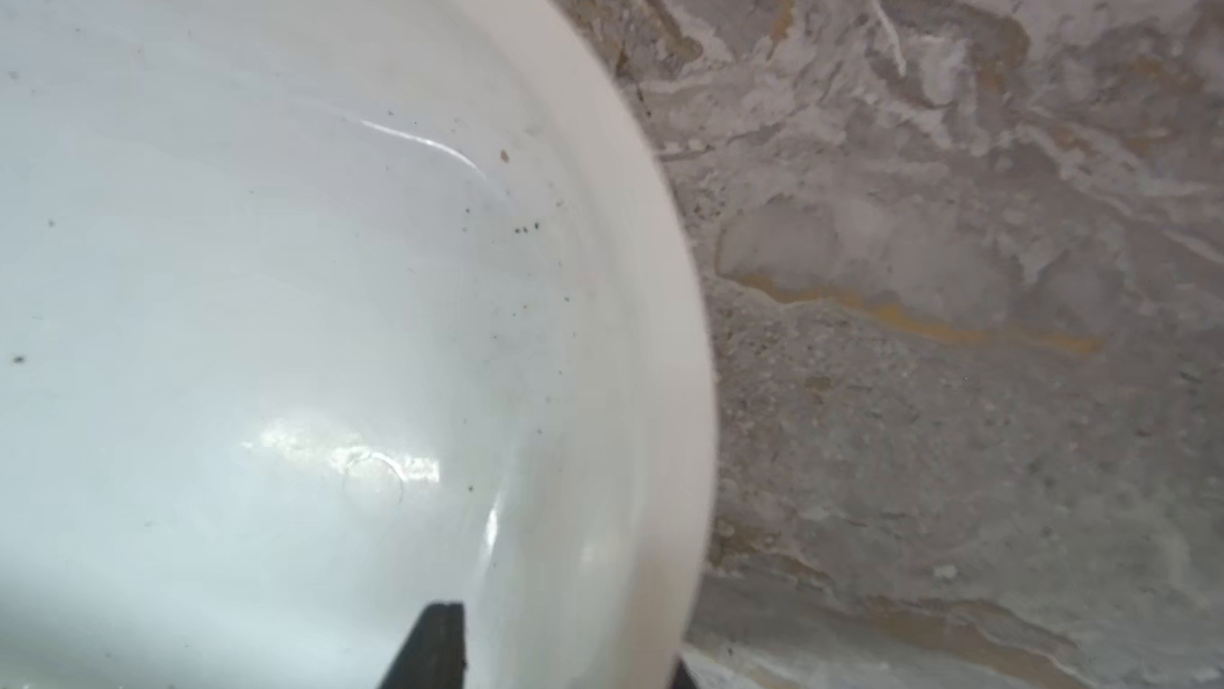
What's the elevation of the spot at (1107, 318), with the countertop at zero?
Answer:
0.0 cm
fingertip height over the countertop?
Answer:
2.6 cm
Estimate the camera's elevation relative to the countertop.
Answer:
11.3 cm
